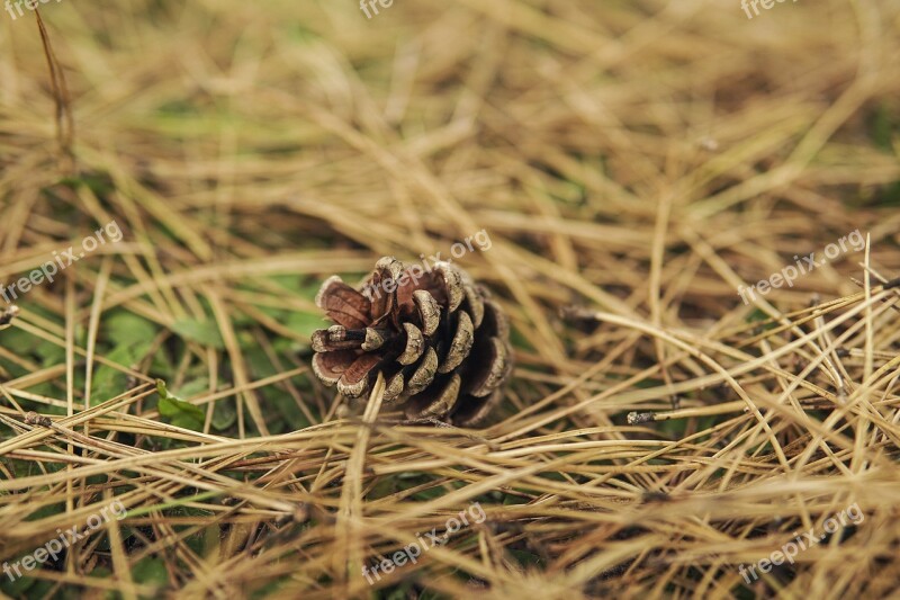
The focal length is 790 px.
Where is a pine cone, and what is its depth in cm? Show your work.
Location: (416, 340)
Opposite edges: (317, 304), (511, 365)
Apparent size = √((511 − 317)² + (365 − 304)²) = 203 px
Real size ≈ 4.5 cm
Depth = focal length × real size ÷ apparent size = 790 × 4.5 ÷ 203 = 17.5 cm
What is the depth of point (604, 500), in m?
0.167
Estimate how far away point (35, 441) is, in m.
0.172
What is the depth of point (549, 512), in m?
0.163
